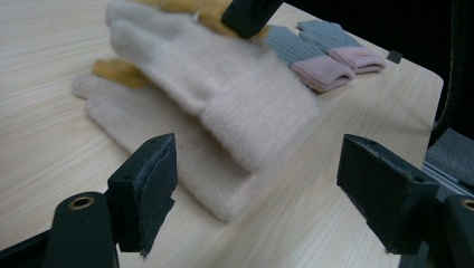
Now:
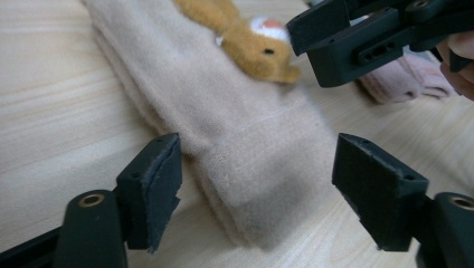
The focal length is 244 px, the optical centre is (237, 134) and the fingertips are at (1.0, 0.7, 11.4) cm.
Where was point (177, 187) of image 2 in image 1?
[172, 188]
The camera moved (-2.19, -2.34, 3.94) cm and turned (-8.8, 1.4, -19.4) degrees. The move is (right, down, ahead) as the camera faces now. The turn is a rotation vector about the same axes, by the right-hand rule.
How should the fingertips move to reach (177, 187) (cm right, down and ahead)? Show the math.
Same point in image 1: (172, 188)
Lens distortion: small
Without the rotation = (172, 188) rotated by (8.8, -1.4, 19.4) degrees = (159, 125)
Disparity in y = 125 − 187 = -62 px
Pixels from centre = 125 − 134 = -9 px
Depth = (focal length × move down − pixels from centre × move ahead) ÷ disparity = (244 × (-2.34) − (-9) × 3.94) ÷ (-62) = (-570.96 − (-35.46)) ÷ (-62) = -535.5 ÷ (-62) = 8.6 cm
Right of the camera = (x − centre x) × depth ÷ focal length = (177 − 237) × 8.6 ÷ 244 = -2.1 cm
Down from the camera = (y − centre y) × depth ÷ focal length = (187 − 134) × 8.6 ÷ 244 = 1.9 cm
From the fingertips = (right, down, depth) − fingertips = (-2.1, 1.9, 8.6) − (1.0, 0.7, 11.4) = (-3.1, 1.2, -2.8) cm
If I closed now, would that point be between the fingertips? maybe
